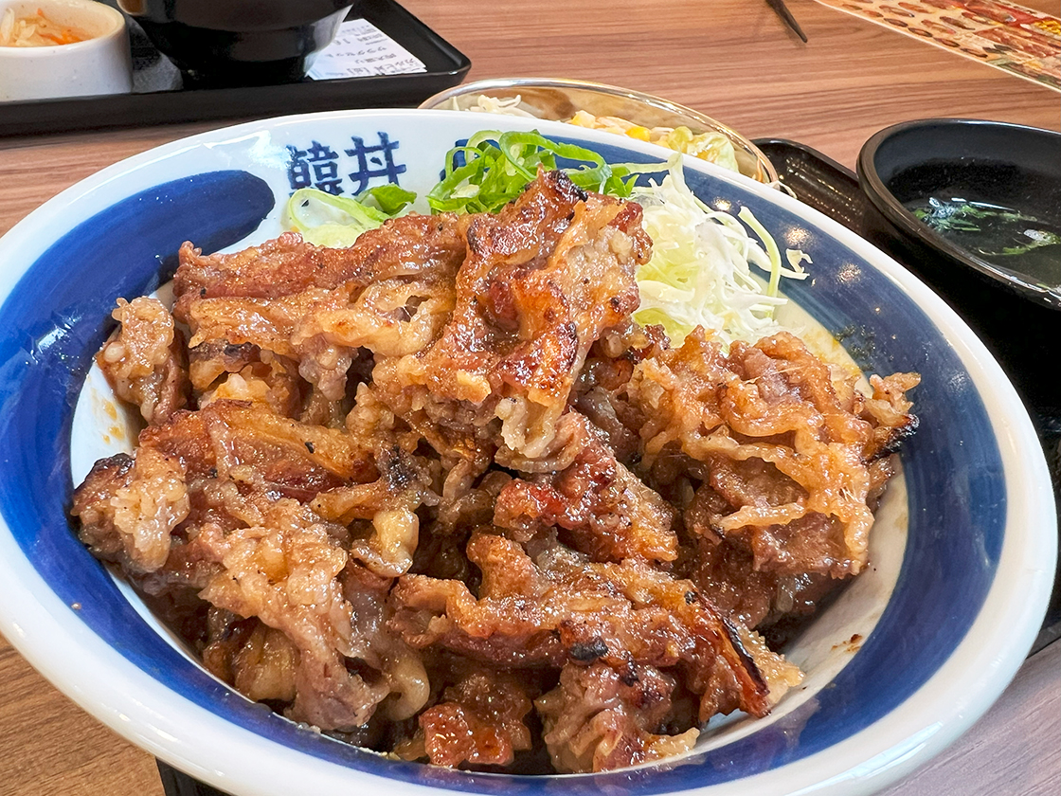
How far into the scene is the white receipt at 363,54, counting from the camera (cm)? No need to be exact.
56 centimetres

